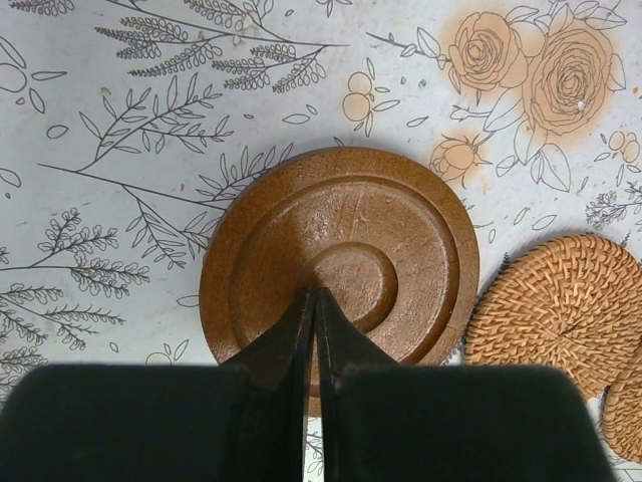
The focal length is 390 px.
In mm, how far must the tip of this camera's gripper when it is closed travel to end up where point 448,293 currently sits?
56

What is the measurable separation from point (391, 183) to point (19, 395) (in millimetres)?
120

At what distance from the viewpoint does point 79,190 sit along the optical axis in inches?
4.93

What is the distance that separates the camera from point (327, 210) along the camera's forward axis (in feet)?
0.446

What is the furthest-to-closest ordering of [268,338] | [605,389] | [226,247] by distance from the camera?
[605,389] > [226,247] > [268,338]

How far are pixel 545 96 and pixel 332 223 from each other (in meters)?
0.100

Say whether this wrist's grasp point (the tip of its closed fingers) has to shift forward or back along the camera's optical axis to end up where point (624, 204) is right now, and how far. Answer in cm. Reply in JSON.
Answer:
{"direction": "forward", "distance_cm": 2.9}

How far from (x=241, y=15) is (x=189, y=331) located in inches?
4.37

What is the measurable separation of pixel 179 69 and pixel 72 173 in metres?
0.047

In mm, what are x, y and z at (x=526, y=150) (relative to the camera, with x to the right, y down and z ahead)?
(83, -39, 158)

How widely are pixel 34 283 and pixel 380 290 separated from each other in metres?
0.122

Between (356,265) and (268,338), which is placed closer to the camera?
(268,338)

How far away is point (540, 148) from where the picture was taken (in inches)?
6.26

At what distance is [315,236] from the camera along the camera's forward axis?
0.455ft

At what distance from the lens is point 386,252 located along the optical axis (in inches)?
5.78

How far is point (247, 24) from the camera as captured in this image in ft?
0.401

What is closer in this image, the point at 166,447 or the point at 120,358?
the point at 166,447

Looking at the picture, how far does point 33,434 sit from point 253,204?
0.337ft

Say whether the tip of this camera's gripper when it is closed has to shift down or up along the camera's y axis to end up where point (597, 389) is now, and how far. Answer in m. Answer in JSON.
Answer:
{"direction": "down", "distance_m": 0.056}

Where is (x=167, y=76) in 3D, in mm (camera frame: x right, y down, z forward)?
(-49, -53, 121)

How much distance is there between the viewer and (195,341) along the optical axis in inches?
5.90

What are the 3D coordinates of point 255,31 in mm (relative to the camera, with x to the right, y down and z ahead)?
(-22, -68, 123)

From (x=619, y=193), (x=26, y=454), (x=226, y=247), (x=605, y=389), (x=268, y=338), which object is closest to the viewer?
(x=26, y=454)

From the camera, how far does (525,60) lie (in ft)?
0.481

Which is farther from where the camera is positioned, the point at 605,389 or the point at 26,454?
the point at 605,389

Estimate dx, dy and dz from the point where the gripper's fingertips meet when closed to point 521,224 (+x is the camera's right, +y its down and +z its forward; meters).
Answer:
(0.089, -0.028, 0.019)

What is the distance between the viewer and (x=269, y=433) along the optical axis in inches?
2.08
